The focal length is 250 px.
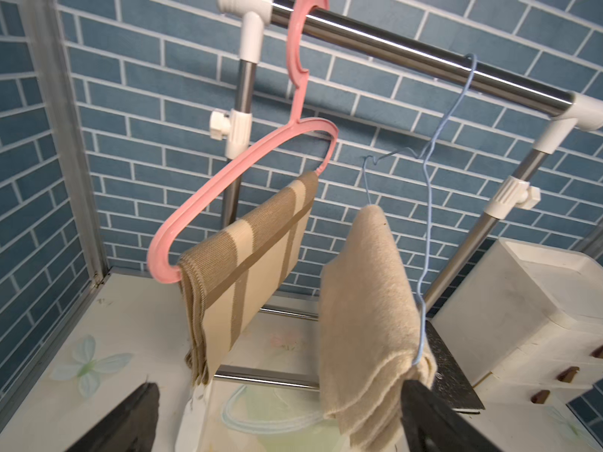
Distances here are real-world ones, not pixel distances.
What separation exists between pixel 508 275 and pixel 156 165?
2.441 ft

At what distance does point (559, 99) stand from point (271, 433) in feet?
1.84

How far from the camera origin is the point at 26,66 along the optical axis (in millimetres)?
355

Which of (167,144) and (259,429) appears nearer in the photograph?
(259,429)

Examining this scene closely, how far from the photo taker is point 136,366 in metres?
0.41

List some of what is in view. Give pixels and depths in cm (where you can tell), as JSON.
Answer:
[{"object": "rack", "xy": [416, 58], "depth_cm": 28.6}, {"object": "tilted pink hanger", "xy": [160, 271]}, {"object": "scarf", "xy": [251, 270], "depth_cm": 33.6}]

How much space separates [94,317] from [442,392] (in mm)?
730

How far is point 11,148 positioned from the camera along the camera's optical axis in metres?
0.34

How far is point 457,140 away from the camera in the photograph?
0.54 m

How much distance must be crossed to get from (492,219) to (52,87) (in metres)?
0.69

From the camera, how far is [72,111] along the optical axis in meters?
0.42

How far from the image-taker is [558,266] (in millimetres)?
635

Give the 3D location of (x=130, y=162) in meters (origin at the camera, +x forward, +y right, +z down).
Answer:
(0.486, -0.342, -0.119)

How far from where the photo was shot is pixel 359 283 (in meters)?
0.37

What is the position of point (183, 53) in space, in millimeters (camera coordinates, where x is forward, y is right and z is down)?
(415, -195, -263)

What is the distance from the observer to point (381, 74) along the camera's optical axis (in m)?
0.47

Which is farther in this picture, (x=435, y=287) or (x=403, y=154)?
(x=403, y=154)

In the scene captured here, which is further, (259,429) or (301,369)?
(301,369)
